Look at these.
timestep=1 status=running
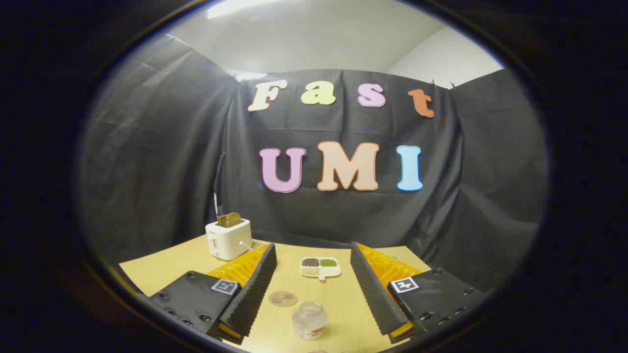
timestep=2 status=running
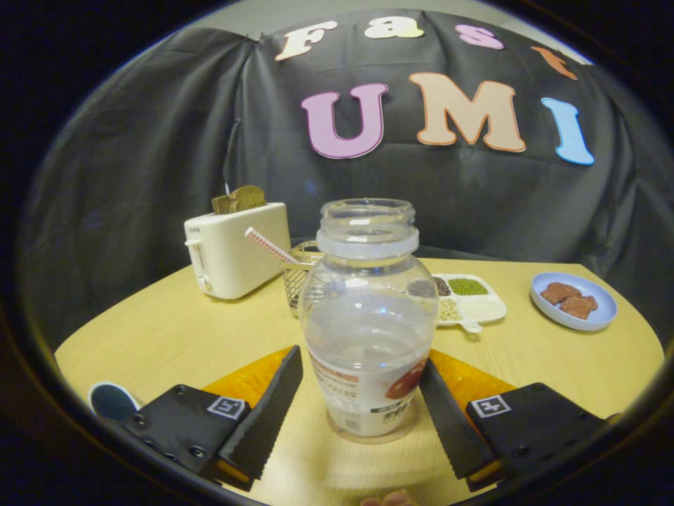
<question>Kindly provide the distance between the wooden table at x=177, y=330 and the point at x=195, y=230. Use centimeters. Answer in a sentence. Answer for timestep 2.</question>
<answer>The 3D distance between the wooden table at x=177, y=330 and the point at x=195, y=230 comes to 19.4 cm.</answer>
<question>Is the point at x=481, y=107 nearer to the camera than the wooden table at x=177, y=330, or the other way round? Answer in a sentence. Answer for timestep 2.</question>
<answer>Of the wooden table at x=177, y=330 and the point at x=481, y=107, the lower depth value goes to the wooden table at x=177, y=330.</answer>
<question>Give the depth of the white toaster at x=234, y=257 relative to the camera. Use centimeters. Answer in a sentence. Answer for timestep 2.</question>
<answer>The white toaster at x=234, y=257 appears at a camera distance of 36.0 cm.</answer>
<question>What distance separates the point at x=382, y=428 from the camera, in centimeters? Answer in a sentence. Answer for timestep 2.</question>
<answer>The z-distance from the camera to the point at x=382, y=428 is 11.2 cm.</answer>
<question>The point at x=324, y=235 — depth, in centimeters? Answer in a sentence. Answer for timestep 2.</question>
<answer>The depth at the point at x=324, y=235 is 9.0 cm.</answer>
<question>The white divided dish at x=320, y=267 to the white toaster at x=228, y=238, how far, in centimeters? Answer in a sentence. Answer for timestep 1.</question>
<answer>The estimated distance from the white toaster at x=228, y=238 to the white divided dish at x=320, y=267 is 36.8 cm.</answer>
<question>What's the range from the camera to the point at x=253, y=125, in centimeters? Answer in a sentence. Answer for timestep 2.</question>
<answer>From where the picture was taken, the point at x=253, y=125 is about 74.0 cm away.</answer>
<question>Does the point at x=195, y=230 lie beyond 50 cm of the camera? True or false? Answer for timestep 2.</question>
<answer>False</answer>
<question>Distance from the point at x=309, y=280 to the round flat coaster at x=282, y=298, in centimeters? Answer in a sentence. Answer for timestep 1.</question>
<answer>Going straight from the round flat coaster at x=282, y=298 to the point at x=309, y=280 covers 13.6 cm.</answer>
